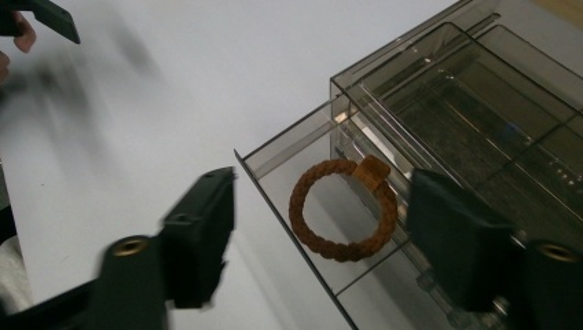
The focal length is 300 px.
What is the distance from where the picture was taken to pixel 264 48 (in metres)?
0.301

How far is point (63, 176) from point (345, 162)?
26.6 cm

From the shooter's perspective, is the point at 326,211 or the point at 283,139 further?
the point at 326,211

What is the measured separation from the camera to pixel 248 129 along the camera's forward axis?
266 mm

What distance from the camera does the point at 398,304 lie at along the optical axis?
195 mm

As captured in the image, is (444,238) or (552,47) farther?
(552,47)

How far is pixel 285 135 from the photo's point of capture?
14.5 centimetres

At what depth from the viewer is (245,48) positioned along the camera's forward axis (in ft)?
1.001

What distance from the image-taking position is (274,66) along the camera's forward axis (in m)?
0.291

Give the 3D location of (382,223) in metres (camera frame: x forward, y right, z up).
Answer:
(0.139, 0.043, -0.027)

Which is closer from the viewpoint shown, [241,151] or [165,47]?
[241,151]

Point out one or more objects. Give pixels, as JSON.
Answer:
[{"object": "braided brown bracelet", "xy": [343, 209]}]

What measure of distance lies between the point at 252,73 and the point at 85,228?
20.1 centimetres

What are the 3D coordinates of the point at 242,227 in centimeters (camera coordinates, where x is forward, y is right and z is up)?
(23.1, -3.7, -4.8)

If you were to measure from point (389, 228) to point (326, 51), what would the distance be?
0.207 m

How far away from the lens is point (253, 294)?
0.210m

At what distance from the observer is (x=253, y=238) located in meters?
0.226
